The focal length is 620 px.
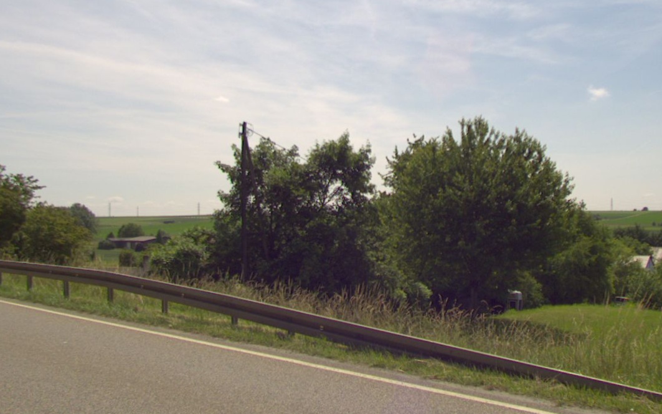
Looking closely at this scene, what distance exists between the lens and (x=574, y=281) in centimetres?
6482

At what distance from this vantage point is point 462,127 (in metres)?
26.3

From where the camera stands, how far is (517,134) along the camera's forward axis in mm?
25719

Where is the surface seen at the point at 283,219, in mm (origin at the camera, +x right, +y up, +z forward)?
(-2521, -642, 33373)

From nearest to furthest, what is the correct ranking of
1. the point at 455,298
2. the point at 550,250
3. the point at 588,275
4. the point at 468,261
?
1. the point at 550,250
2. the point at 468,261
3. the point at 455,298
4. the point at 588,275

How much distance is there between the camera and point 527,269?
86.3 ft

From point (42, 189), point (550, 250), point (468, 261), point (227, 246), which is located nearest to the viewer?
point (550, 250)

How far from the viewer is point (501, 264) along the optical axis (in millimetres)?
23647

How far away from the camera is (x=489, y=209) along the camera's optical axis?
77.0 ft

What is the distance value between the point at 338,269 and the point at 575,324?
1206 centimetres

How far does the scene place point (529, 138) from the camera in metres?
25.6

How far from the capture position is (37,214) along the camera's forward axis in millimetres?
24593

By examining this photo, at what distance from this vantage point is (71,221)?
2566 cm

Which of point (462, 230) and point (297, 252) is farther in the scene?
point (297, 252)

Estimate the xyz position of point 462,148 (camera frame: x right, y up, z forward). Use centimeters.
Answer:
(567, 244, 2647)

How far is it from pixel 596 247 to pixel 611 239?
4.54m

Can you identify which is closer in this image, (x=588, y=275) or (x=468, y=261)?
(x=468, y=261)

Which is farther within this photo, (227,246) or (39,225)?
(227,246)

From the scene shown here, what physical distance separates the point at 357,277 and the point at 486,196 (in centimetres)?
1067

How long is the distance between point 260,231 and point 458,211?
16.3m

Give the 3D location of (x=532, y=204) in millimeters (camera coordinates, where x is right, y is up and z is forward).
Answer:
(7446, 75, 22576)

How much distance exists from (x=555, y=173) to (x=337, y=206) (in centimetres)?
1331

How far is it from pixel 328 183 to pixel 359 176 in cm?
196
